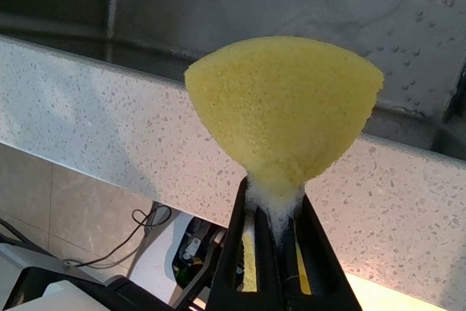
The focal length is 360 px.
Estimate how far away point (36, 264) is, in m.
0.43
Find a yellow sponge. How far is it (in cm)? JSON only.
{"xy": [282, 90], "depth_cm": 9.4}
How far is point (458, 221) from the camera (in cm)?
24.2
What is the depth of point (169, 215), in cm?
108.6
